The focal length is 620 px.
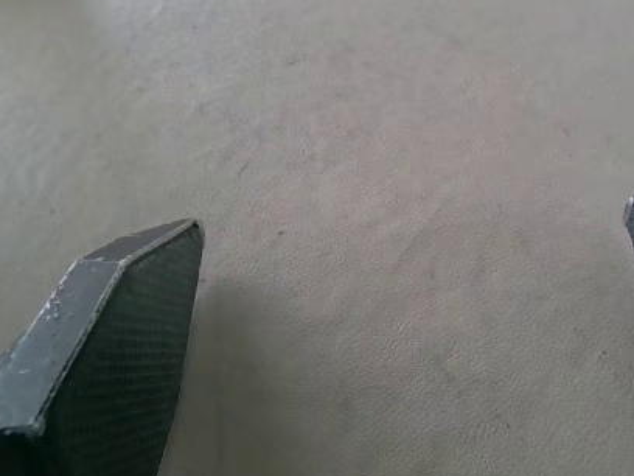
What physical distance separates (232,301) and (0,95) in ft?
0.272

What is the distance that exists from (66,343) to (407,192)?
7.4 centimetres

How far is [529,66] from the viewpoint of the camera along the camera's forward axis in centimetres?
14.6

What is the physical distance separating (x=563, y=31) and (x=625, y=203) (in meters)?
0.061

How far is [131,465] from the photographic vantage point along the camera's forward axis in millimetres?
73

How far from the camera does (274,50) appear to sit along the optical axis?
0.154 meters

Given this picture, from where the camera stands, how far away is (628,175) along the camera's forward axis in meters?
0.121

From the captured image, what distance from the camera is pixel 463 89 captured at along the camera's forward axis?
14.1 centimetres

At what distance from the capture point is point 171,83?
147 mm

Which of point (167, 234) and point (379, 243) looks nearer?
point (167, 234)

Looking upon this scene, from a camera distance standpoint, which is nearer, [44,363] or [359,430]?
[44,363]

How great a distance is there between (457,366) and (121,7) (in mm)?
134

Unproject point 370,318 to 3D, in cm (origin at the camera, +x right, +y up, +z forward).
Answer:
(0.9, -1.4, 10.5)

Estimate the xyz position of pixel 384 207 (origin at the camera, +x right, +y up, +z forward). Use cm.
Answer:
(1.3, 0.6, 12.0)

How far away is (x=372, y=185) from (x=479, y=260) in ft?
0.088

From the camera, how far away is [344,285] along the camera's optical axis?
11.0cm

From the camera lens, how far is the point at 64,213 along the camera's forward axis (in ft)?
0.401

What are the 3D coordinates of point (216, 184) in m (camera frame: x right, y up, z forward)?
(-0.020, 0.011, 0.126)

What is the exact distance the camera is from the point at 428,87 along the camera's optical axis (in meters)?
0.142

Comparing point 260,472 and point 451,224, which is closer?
point 260,472

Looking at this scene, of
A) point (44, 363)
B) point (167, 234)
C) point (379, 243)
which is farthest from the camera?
point (379, 243)

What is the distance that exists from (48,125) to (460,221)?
93mm

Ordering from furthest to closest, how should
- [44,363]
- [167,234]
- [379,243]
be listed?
[379,243] > [167,234] > [44,363]
